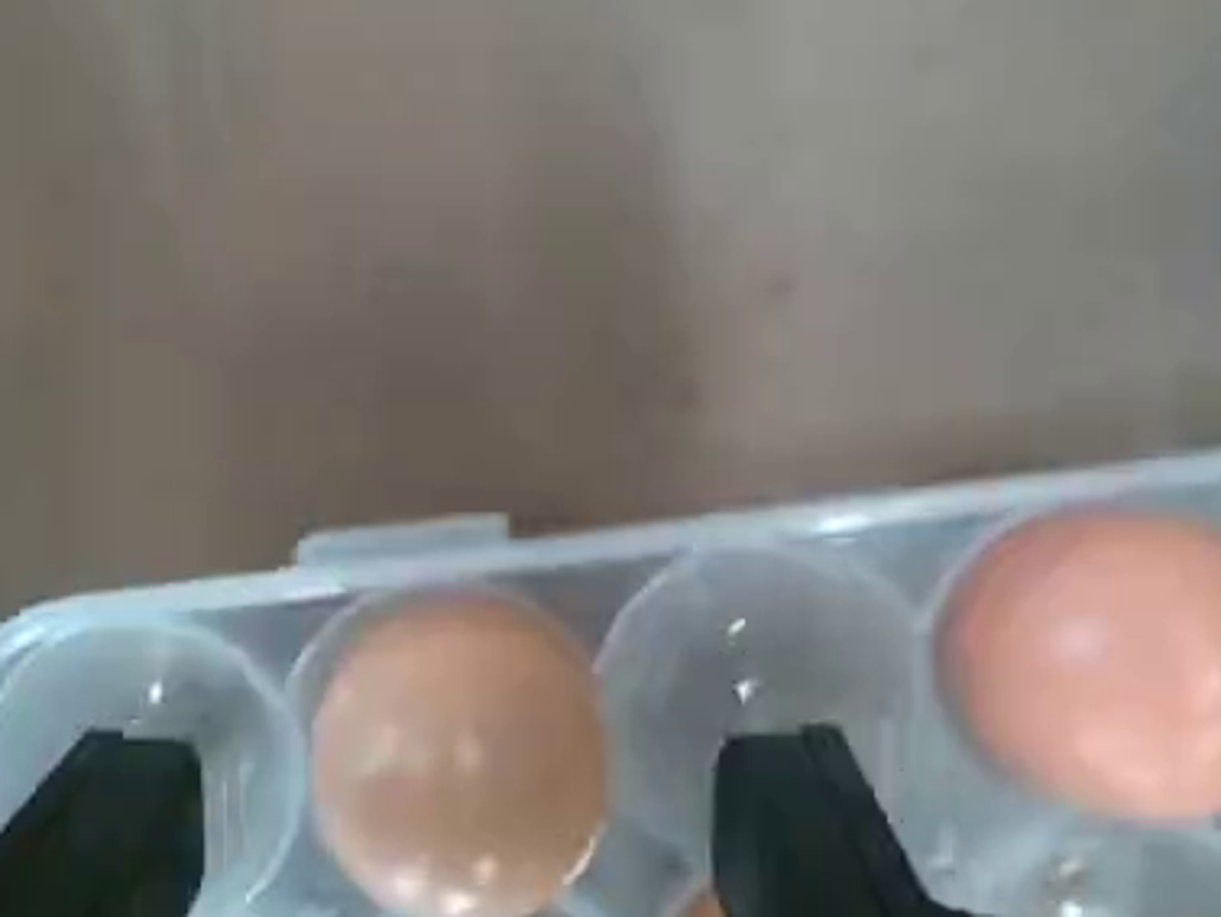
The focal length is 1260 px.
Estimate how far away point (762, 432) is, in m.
0.206
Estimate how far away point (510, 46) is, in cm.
20.2
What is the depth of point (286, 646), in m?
0.187
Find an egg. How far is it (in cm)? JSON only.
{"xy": [1125, 662], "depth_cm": 15.9}
